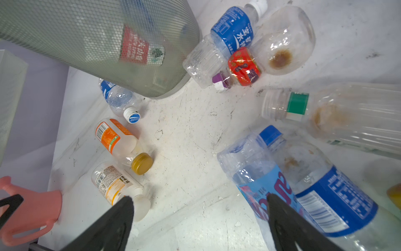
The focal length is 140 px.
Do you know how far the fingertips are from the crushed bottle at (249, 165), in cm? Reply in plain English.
Straight-line range from the fingertips to the crushed bottle at (249, 165): 6.8cm.
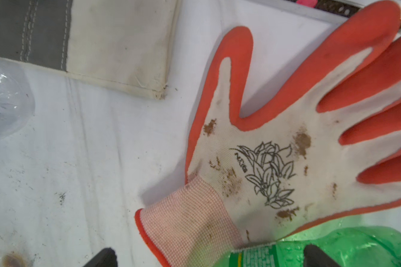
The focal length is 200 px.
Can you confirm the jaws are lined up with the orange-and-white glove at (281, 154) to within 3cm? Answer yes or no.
No
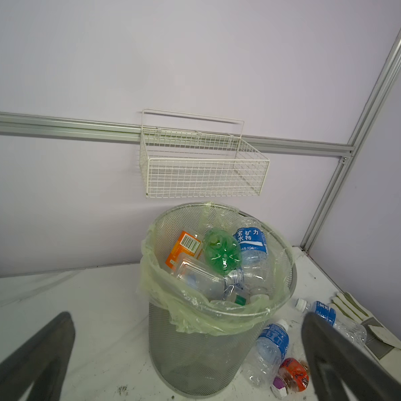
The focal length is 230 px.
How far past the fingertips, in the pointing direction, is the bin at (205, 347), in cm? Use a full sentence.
The forward distance from the fingertips along the approach axis to the bin at (205, 347) is 15.6cm.
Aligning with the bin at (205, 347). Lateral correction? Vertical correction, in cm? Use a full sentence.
The planar move that aligns the end effector with the bin at (205, 347) is 2.8cm right and 26.9cm down.
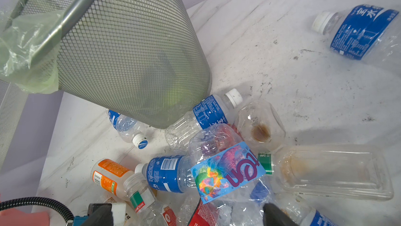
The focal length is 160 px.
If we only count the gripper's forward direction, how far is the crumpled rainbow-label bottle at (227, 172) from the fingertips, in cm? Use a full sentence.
The remaining forward travel before the fingers are even with the crumpled rainbow-label bottle at (227, 172) is 9.9cm.
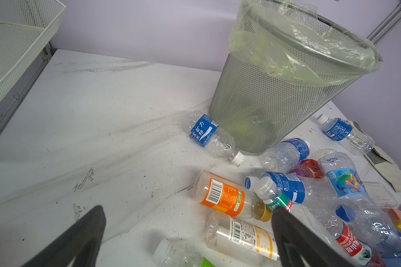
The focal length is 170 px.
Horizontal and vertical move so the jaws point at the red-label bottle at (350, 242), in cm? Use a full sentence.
In the plane at right angles to the fingers, the tool must move to align with the red-label bottle at (350, 242) by 30.6cm right and 24.4cm down.
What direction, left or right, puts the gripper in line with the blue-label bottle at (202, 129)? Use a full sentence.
Horizontally, the blue-label bottle at (202, 129) is offset from the gripper to the right.
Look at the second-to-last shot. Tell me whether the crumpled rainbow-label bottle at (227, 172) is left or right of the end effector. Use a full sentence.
Compared with the jaws, the crumpled rainbow-label bottle at (227, 172) is off to the right.
